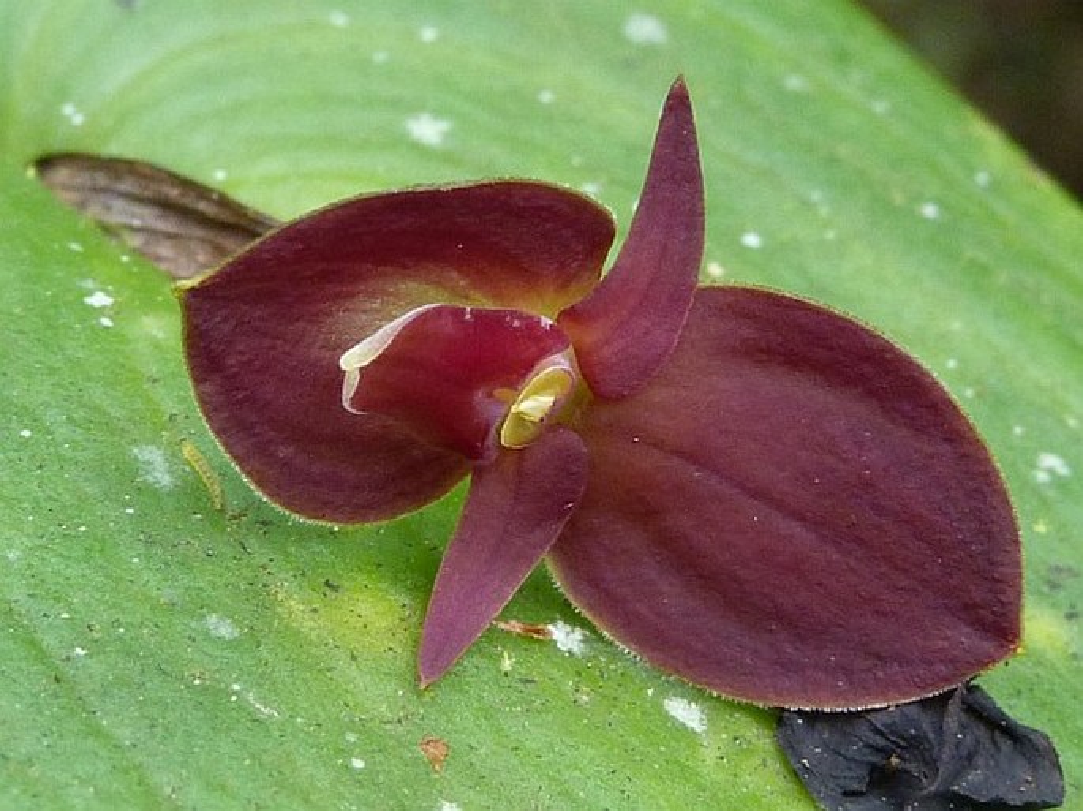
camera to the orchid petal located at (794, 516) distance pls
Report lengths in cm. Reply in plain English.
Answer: The estimated depth of the orchid petal located at (794, 516) from the camera is 6.1cm.
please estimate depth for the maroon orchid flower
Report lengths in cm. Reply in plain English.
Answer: The range from the camera to the maroon orchid flower is 6.2cm.
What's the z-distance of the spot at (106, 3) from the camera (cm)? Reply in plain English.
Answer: The distance from the camera to the spot at (106, 3) is 8.4cm.
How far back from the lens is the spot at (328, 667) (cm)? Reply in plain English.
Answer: Measured from the camera, the spot at (328, 667) is 6.0cm away.
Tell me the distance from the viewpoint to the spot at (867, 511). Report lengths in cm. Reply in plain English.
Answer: From the lens, the spot at (867, 511) is about 6.1cm away.
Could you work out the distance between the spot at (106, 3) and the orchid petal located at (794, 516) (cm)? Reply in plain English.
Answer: Measured in 3D, the distance from the spot at (106, 3) to the orchid petal located at (794, 516) is 3.8cm.
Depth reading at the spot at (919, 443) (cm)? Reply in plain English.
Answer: Measured from the camera, the spot at (919, 443) is 6.1cm away.
